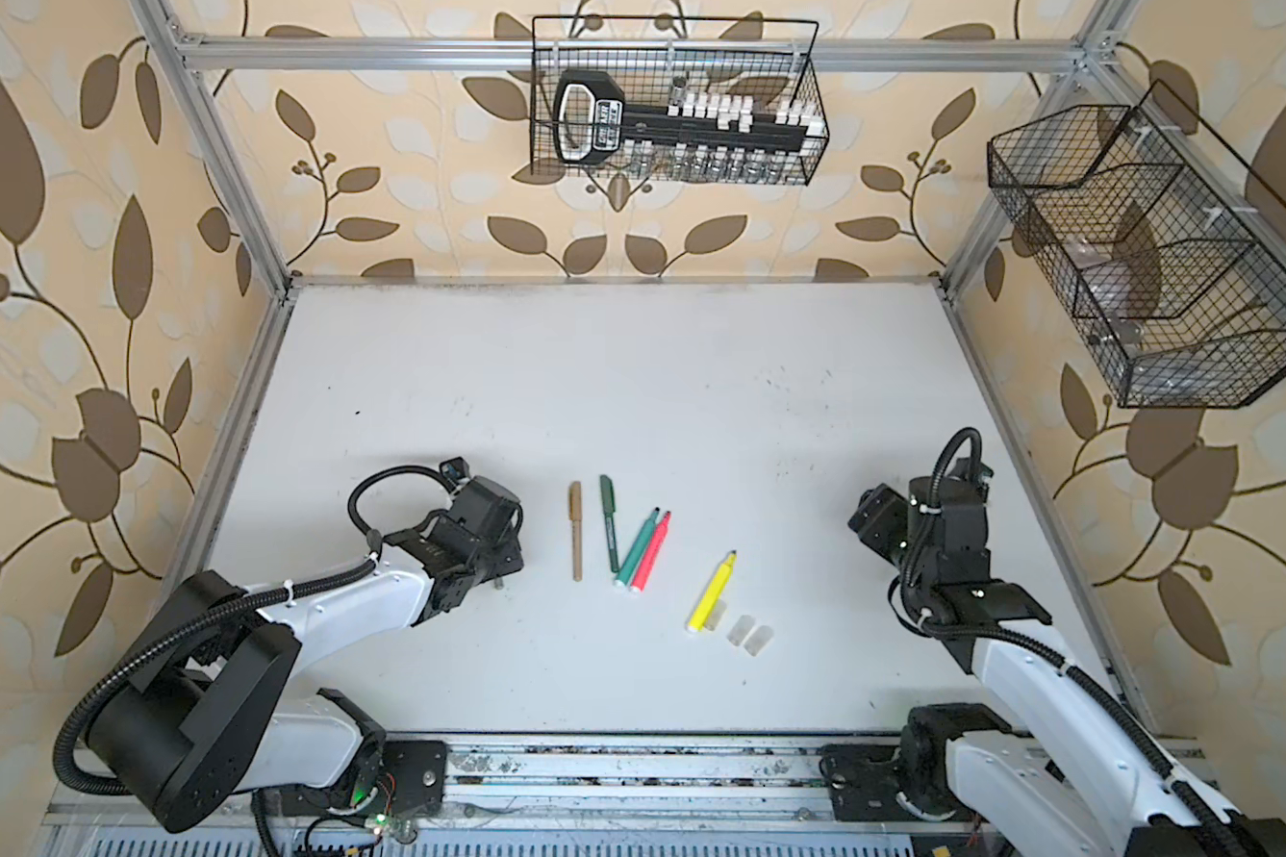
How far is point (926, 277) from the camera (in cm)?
125.4
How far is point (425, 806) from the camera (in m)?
0.73
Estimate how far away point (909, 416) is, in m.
1.05
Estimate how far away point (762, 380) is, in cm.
109.5
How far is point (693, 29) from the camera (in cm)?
92.3
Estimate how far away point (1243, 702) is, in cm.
73.0
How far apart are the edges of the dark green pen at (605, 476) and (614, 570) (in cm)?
12.8
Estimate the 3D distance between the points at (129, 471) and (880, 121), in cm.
111.1
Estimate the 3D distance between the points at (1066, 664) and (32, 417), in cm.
94.9
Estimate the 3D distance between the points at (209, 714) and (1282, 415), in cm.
96.8
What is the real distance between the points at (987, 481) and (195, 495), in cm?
102.5
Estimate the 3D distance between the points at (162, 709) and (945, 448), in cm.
65.5
